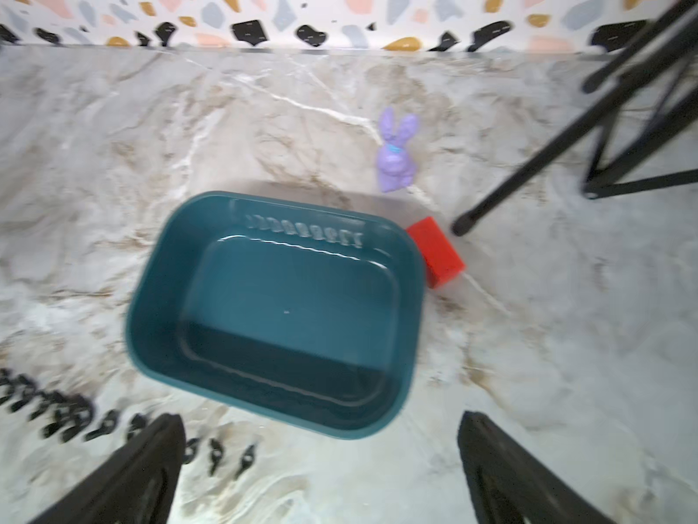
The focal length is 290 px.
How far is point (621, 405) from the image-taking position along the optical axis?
0.263m

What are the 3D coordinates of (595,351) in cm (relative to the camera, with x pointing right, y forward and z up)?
(21.3, 27.7, -7.3)

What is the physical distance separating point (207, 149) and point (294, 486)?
372 mm

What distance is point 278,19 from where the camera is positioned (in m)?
0.425

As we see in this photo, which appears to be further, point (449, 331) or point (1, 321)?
point (1, 321)

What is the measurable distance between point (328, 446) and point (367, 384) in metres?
0.060

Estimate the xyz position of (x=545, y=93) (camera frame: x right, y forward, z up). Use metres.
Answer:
(0.234, 0.375, 0.189)

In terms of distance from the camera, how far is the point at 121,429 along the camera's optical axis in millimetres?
267

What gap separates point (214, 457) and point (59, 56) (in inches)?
26.00

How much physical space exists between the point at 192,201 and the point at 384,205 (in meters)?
0.201

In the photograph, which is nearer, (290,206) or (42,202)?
(290,206)

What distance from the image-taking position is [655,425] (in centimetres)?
25.7

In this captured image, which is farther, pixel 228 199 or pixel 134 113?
pixel 134 113

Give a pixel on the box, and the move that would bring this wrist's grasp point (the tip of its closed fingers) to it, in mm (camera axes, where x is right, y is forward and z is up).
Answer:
(287,290), offset (-58, 208, 23)

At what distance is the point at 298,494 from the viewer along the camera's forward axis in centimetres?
24.7

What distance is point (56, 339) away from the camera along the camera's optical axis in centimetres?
29.9

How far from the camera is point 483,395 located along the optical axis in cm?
26.8

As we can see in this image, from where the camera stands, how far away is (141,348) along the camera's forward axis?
9.34 inches
